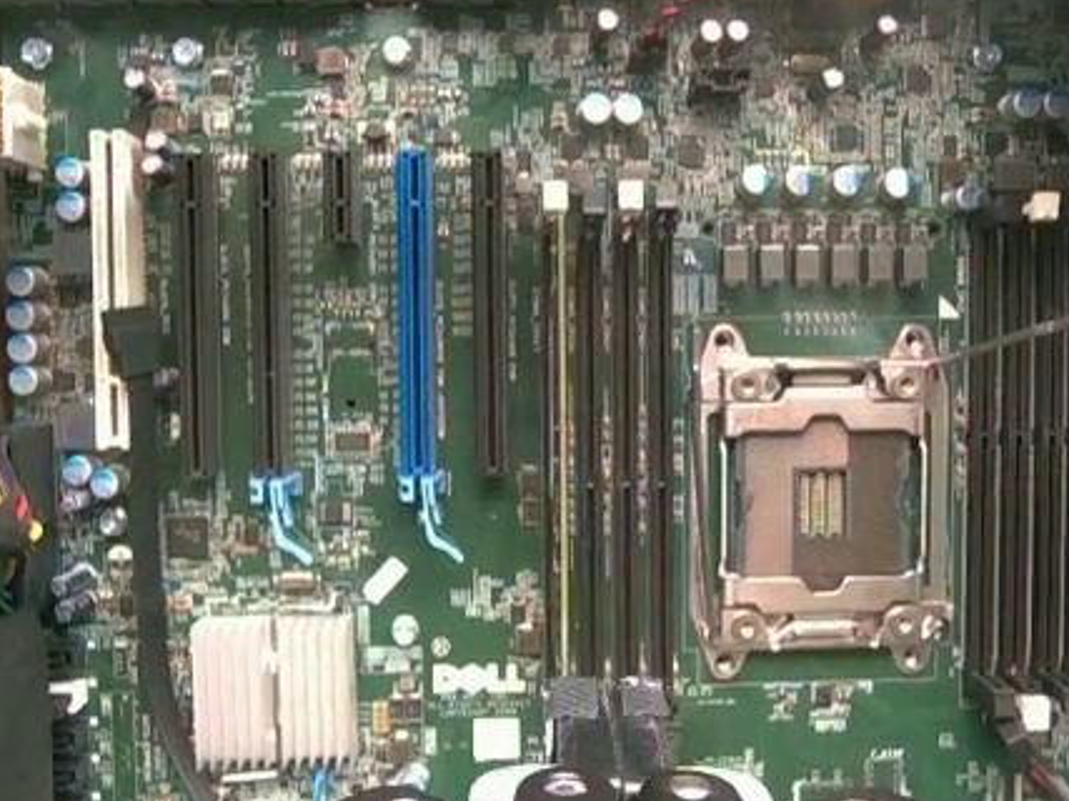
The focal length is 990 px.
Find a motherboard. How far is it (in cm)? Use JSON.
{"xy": [594, 201], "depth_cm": 26.4}
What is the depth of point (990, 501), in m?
0.29
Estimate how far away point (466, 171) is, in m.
0.28
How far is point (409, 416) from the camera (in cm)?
27.5
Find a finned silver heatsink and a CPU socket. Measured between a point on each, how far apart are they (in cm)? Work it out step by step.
Finned silver heatsink: pixel (271, 677), depth ≈ 27.4 cm
CPU socket: pixel (822, 451), depth ≈ 28.4 cm
Offset across the image ≈ 16.8 cm
Depth offset = 28.4 - 27.4 = 1.0 cm
Distance = √(offset across the image² + depth offset²) = √(16.8² + 1.0²) = 16.8 cm
